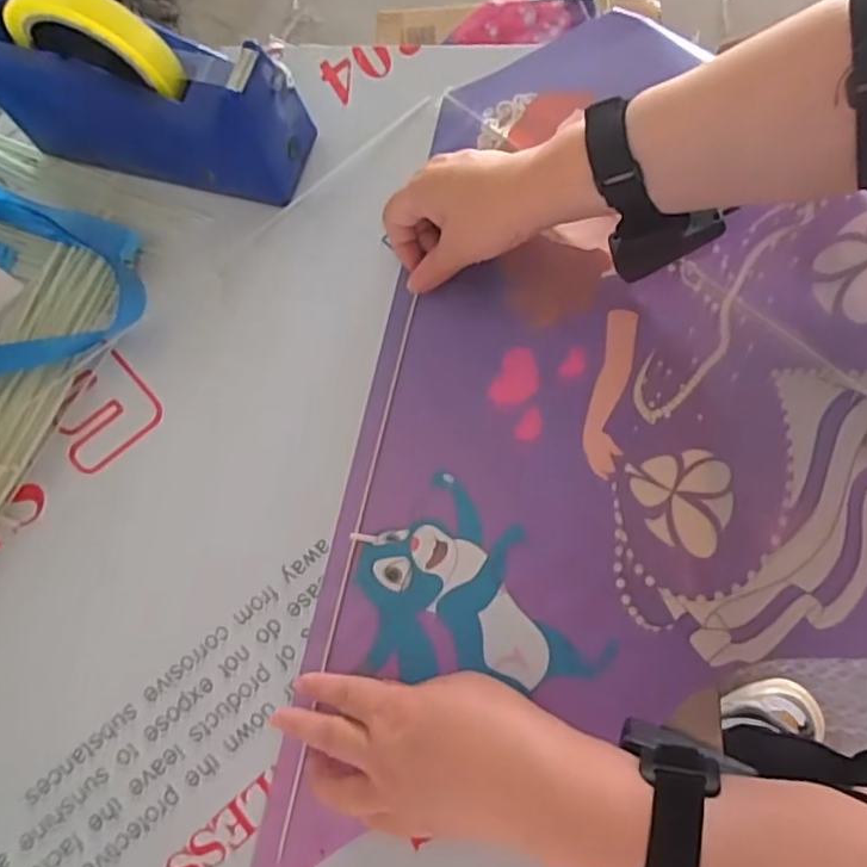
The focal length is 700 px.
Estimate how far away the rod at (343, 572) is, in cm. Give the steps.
Edge pixels: (414, 297), (278, 855)
Physical span ≈ 36.3 cm
Span in the image = √((414 − 278)² + (855 − 297)²) = 574 px
Distance = focal length × physical span / span in the image = 700 × 36.3 / 574 = 44.3 cm
